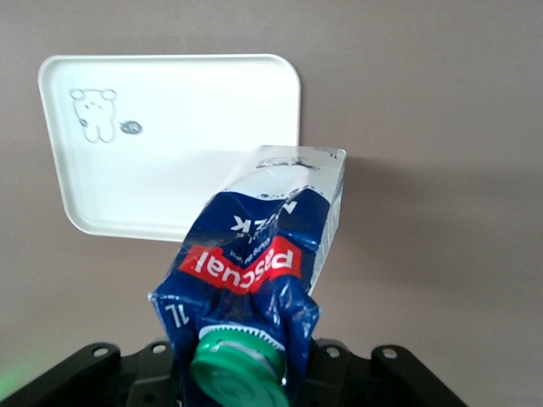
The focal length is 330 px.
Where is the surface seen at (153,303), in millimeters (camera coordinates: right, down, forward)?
(-40, 33, 108)

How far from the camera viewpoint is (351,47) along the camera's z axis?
13.03 inches

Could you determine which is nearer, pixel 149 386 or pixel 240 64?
pixel 149 386

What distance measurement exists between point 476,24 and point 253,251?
1.074 feet

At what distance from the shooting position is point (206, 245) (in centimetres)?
13.1

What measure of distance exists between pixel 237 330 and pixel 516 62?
1.204 feet

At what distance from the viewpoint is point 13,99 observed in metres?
0.41

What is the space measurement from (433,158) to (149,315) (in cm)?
43.6

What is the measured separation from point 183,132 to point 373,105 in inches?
8.53

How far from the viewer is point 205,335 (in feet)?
0.35

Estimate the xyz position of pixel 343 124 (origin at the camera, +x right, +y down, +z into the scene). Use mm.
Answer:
(75, -88, 356)

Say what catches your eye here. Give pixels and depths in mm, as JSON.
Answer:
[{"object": "green cap", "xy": [238, 373], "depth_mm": 94}]

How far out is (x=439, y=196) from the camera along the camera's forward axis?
36.3 cm

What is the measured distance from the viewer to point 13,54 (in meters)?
0.39

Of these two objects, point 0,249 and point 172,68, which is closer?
point 172,68

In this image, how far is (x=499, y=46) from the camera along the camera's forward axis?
31.1cm

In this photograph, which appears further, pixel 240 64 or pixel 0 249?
pixel 0 249

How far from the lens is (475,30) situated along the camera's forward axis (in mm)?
310
